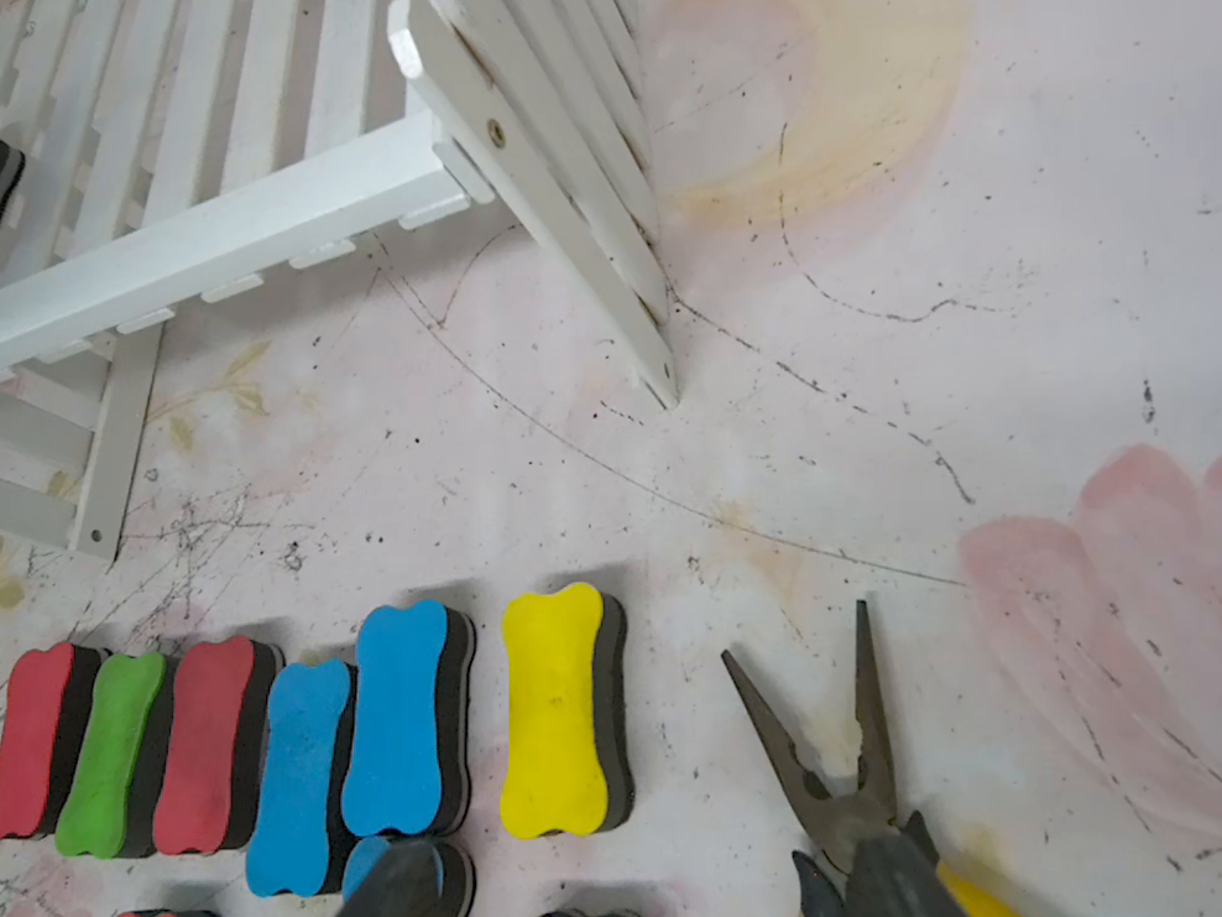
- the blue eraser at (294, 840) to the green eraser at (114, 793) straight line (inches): 4
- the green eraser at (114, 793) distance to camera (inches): 13
